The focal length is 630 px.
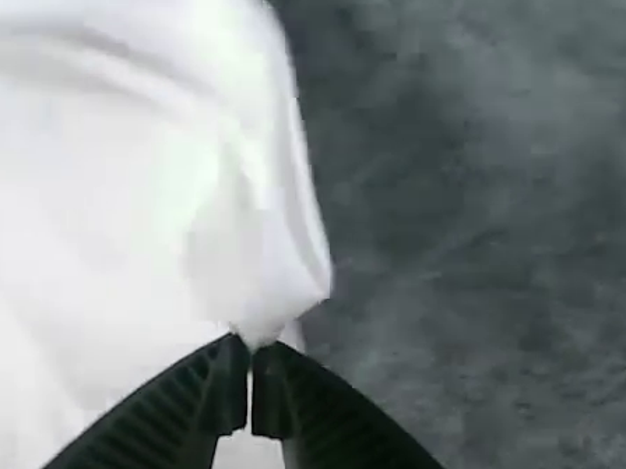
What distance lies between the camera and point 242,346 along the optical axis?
5.05 inches

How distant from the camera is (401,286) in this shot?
15.8 centimetres

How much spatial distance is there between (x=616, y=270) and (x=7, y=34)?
146mm

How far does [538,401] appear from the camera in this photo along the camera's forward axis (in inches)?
6.77

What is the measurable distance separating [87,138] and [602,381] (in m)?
0.14

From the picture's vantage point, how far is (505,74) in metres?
0.14

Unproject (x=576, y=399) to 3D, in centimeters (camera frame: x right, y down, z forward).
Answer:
(7.1, 4.5, 17.1)

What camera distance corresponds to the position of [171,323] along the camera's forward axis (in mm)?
152

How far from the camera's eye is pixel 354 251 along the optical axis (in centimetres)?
15.4

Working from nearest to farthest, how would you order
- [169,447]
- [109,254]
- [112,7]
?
[169,447], [112,7], [109,254]

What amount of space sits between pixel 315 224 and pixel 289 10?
1.79 inches

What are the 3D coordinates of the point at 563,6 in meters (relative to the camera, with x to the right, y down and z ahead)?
(0.050, -0.046, 0.130)

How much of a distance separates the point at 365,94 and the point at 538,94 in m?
0.04

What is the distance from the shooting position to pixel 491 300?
15.9 centimetres

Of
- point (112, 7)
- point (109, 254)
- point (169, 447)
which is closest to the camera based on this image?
point (169, 447)

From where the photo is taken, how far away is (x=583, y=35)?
0.434 feet

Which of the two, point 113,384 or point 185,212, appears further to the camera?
point 113,384

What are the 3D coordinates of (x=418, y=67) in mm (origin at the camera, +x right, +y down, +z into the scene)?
(22, -35, 135)

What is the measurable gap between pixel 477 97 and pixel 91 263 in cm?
9.5

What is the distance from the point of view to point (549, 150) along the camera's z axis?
142 mm

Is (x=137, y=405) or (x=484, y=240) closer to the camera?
(x=137, y=405)

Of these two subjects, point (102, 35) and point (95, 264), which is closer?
point (102, 35)
